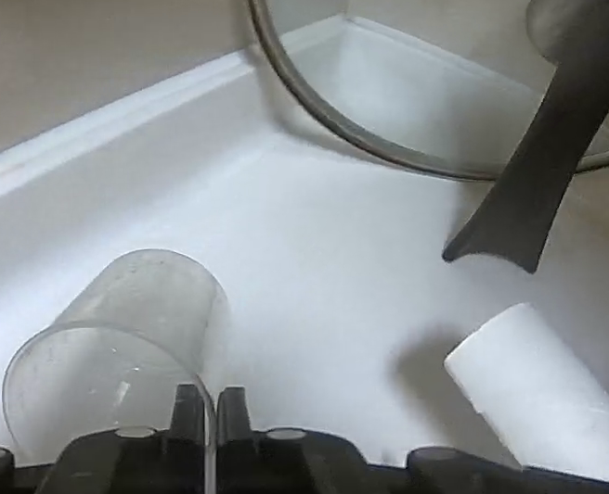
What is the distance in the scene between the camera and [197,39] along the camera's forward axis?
1.073 ft

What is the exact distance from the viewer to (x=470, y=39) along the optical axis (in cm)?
47.0

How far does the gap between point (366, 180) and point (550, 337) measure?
0.697 ft

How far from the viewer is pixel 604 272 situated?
40.6cm

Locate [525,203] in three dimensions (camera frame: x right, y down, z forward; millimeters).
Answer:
(116, -22, 349)

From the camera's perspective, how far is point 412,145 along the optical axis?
0.45m

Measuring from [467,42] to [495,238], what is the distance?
0.18m

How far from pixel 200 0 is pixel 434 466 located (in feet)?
0.89

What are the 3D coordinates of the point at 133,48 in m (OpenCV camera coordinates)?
(-0.072, -0.086, 0.284)

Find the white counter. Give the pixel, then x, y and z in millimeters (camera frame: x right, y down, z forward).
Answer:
[327,296], at (10, 22, 315)

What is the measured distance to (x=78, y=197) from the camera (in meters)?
0.27

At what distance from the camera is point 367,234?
0.36 meters

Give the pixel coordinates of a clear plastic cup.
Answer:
(123, 356)

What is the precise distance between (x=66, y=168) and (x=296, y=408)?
12.8 centimetres

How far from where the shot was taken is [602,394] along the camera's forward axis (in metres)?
0.20

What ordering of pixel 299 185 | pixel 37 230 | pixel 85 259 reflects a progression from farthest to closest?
1. pixel 299 185
2. pixel 85 259
3. pixel 37 230

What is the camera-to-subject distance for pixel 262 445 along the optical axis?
109 mm

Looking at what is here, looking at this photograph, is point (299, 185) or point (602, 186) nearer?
point (299, 185)

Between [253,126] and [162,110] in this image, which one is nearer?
[162,110]
